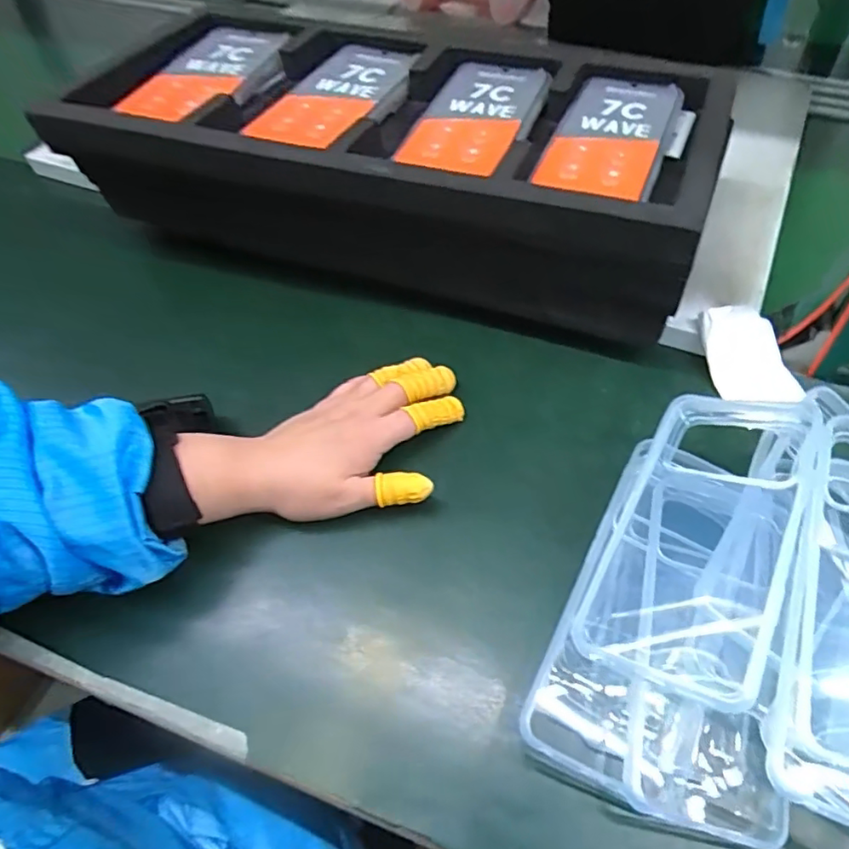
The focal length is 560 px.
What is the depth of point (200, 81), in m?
0.455
